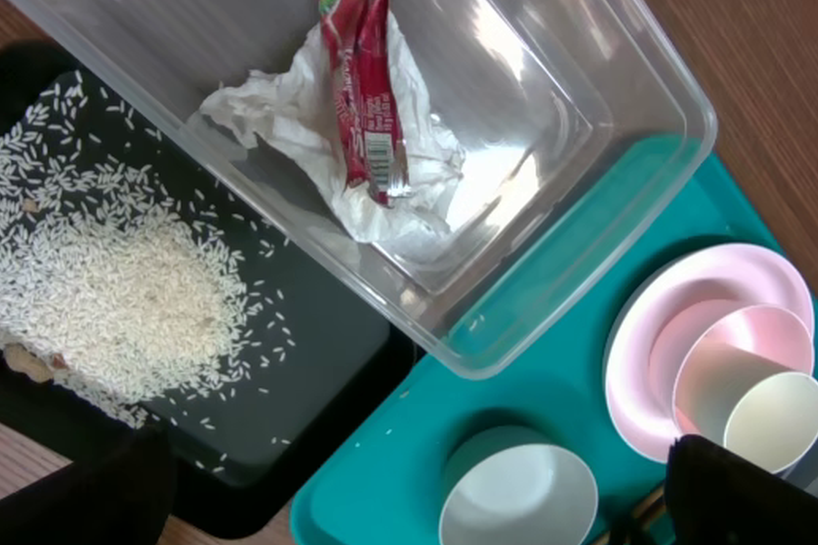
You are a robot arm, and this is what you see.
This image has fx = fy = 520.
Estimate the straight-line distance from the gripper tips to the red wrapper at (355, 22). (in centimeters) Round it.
approx. 24 cm
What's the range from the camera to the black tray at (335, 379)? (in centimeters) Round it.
approx. 36 cm
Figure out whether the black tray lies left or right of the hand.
left
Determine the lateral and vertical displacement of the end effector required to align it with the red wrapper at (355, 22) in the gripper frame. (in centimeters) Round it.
left 4 cm, then up 7 cm
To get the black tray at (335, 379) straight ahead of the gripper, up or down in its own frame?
down
